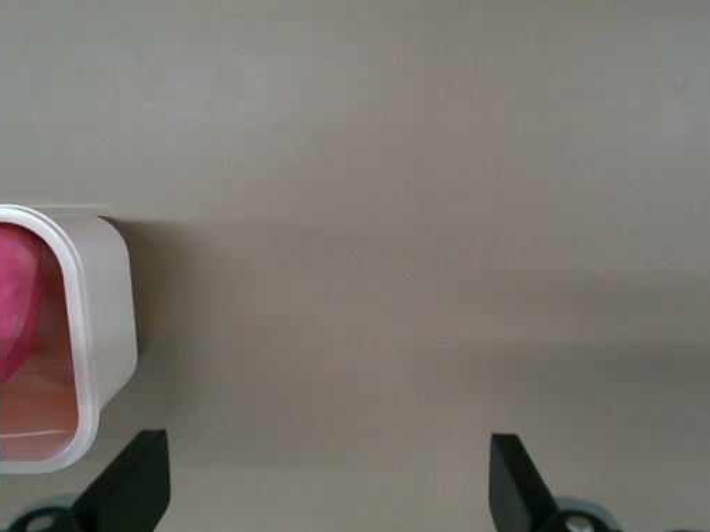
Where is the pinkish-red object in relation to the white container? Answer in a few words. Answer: Inside the white container
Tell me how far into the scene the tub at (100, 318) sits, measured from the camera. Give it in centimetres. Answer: 49.2
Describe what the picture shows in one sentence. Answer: A white plastic container with a pinkish-red object in it sits at the left edge of a plain greyish-beige surface, with two black gripper fingers at the bottom of the view.
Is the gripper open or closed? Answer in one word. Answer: Open
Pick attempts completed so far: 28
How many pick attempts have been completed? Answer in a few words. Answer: 28 pick attempts
